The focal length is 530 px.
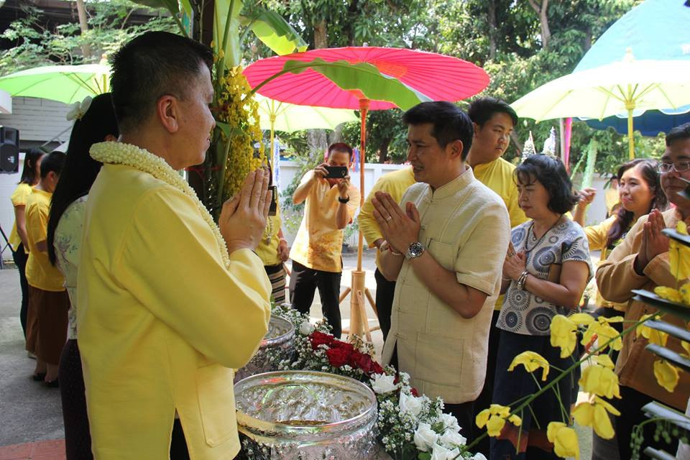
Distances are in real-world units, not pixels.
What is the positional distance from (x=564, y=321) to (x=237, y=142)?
1.19 metres

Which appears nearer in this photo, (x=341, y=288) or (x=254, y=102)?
(x=254, y=102)

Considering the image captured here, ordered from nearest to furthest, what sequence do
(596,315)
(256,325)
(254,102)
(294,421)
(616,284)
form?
(256,325)
(294,421)
(254,102)
(616,284)
(596,315)

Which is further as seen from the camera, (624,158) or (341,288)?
(624,158)

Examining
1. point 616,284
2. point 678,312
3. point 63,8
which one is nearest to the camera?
point 678,312

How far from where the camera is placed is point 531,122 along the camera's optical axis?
1326 centimetres

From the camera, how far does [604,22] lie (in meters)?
12.8

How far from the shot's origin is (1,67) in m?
11.5

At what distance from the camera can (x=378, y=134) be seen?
14.8 m

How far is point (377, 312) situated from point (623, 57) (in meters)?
2.83

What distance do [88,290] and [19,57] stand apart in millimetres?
12832

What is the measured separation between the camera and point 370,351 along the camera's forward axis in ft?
6.78

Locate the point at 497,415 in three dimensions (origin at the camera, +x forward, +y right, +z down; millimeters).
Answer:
(774, 223, 271)

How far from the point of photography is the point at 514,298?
267 centimetres

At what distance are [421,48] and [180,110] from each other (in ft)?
46.5

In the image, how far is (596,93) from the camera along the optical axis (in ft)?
15.3

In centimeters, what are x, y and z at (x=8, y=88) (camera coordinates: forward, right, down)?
(517, -329, -139)

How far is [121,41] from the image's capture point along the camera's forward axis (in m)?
11.0

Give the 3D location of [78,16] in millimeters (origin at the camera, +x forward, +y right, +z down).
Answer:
(12602, -6356, -5103)

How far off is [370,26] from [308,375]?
1074cm

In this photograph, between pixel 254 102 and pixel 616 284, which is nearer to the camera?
pixel 254 102

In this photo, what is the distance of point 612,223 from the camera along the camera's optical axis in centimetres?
376

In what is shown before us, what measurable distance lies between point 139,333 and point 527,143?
8.57m
